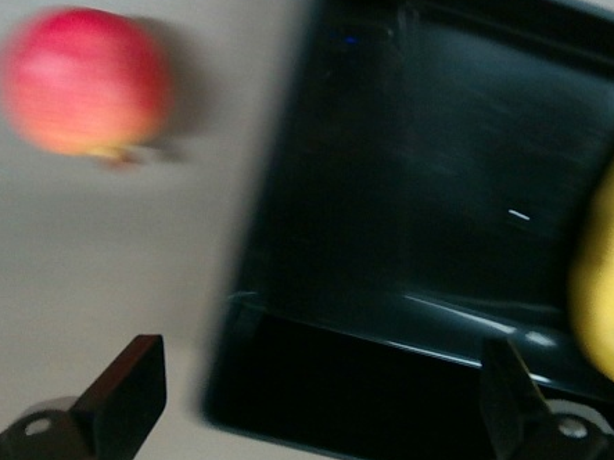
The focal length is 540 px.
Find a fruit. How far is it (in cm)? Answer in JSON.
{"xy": [82, 76], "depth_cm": 25.1}
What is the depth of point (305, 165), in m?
0.333
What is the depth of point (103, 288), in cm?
35.5
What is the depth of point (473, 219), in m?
0.343
